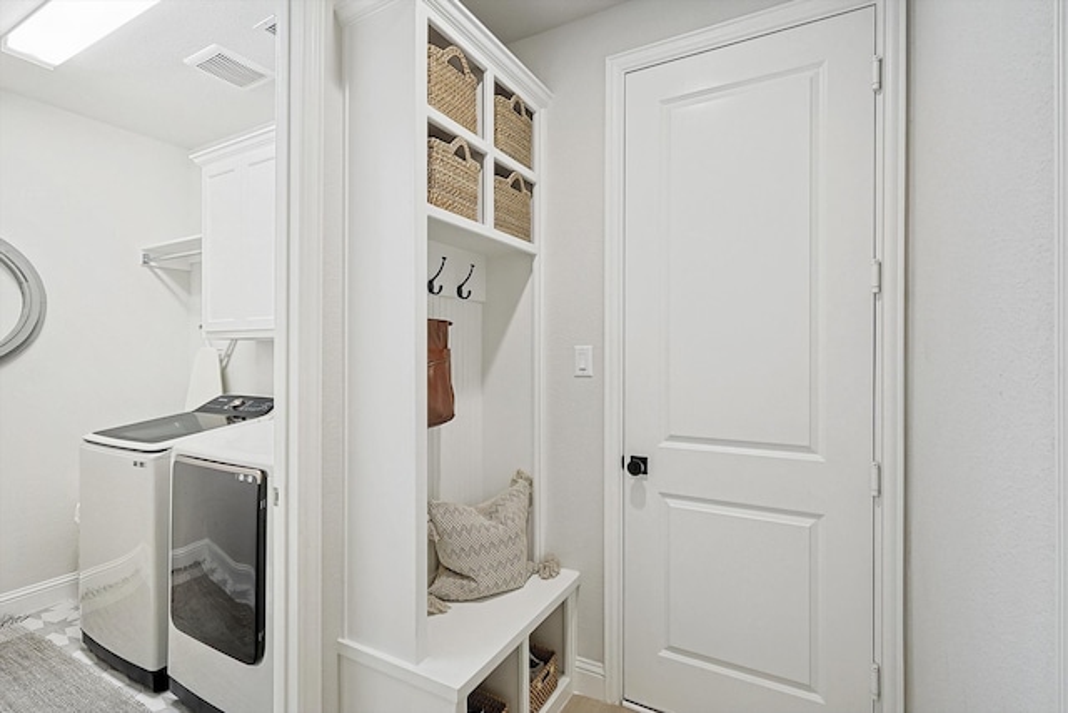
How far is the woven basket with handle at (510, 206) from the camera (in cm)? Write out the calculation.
Endpoints: (514, 171), (514, 237)
Real size: about 23.7 cm
Size in pixels = 237 - 171 = 66 px
Focal length: about 510 px
Distance = focal length * real size / size in pixels = 510 * 23.7 / 66 = 183.1 cm
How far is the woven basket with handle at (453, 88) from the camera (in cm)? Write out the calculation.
Endpoints: (454, 45), (454, 121)
Real size: about 22.6 cm
Size in pixels = 121 - 45 = 76 px
Distance = focal length * real size / size in pixels = 510 * 22.6 / 76 = 151.7 cm
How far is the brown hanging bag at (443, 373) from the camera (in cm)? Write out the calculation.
Endpoints: (439, 318), (439, 426)
Real size: about 34.5 cm
Size in pixels = 426 - 318 = 108 px
Distance = focal length * real size / size in pixels = 510 * 34.5 / 108 = 162.9 cm
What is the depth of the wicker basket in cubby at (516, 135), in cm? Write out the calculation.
Endpoints: (515, 94), (515, 160)
Real size: about 24.0 cm
Size in pixels = 160 - 94 = 66 px
Distance = focal length * real size / size in pixels = 510 * 24.0 / 66 = 185.5 cm
